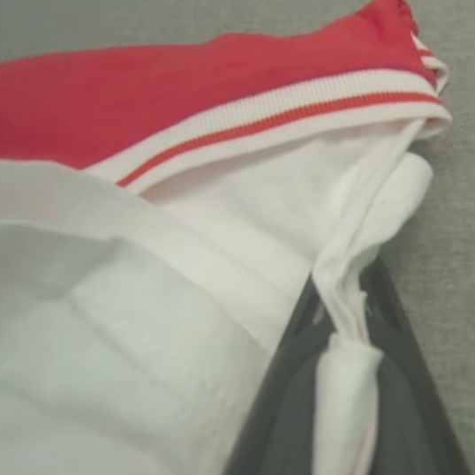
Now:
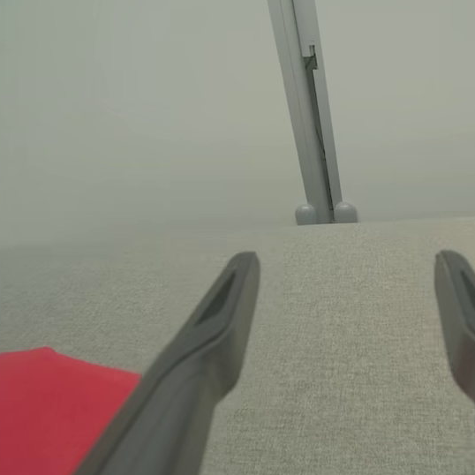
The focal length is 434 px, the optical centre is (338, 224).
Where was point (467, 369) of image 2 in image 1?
on the gripper
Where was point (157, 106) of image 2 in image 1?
out of view
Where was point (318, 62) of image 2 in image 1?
out of view
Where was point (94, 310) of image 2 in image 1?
out of view
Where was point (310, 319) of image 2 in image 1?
[166, 7]
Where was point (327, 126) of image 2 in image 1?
out of view
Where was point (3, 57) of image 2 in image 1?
out of view
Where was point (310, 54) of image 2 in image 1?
out of view
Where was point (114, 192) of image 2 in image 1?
out of view
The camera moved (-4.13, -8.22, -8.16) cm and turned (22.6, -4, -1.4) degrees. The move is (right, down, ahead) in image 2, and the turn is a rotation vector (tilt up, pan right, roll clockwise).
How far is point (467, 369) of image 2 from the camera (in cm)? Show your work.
In image 1: it moves with the camera, so can't triangulate
Depth by eye ≈ 8.3 cm
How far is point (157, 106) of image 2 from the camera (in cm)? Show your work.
In image 1: out of view, so can't triangulate
Depth by eye ≈ 73.2 cm
